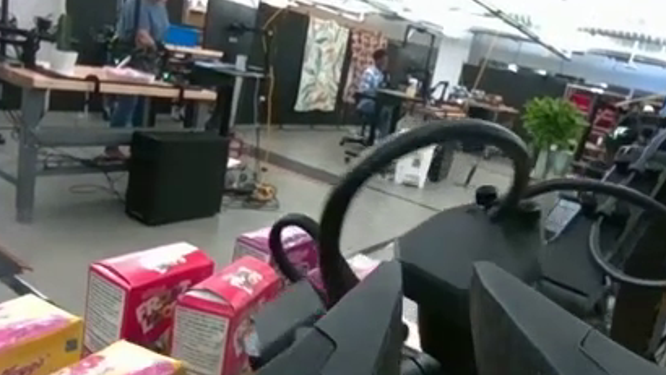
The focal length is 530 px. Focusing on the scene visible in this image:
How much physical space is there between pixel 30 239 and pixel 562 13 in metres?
4.736

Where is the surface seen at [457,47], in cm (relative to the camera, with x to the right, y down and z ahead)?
(134.4, -150.1, 555.5)

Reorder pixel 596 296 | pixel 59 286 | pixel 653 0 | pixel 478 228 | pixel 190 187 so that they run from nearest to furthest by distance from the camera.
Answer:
pixel 478 228, pixel 596 296, pixel 59 286, pixel 190 187, pixel 653 0

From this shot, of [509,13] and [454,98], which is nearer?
[509,13]

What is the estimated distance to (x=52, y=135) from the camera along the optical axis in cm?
334.6

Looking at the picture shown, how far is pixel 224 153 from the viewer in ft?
12.496

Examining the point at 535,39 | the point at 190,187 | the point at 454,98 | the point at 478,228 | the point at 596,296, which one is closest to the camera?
the point at 478,228

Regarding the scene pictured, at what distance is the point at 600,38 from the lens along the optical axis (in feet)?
15.779

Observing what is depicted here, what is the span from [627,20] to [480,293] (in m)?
5.566

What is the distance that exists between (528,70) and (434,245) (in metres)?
5.517

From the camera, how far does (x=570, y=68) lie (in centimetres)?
505.2

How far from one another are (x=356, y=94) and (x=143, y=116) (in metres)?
2.651

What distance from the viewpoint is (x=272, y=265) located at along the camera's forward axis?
0.431 meters

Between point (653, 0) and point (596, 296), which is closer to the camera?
point (596, 296)

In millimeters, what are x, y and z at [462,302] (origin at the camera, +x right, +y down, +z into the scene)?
(54, 48, 212)

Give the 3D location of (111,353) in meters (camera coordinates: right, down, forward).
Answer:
(-0.106, 0.081, 0.267)

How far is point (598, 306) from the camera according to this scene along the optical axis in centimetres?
29.2

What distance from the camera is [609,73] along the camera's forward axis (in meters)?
4.867

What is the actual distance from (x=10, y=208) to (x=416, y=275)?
12.013 feet

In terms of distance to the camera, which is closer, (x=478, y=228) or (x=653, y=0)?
(x=478, y=228)

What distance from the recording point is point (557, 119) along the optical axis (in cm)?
183.2

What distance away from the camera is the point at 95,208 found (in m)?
3.575

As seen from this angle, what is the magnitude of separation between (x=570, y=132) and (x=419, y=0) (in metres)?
4.168
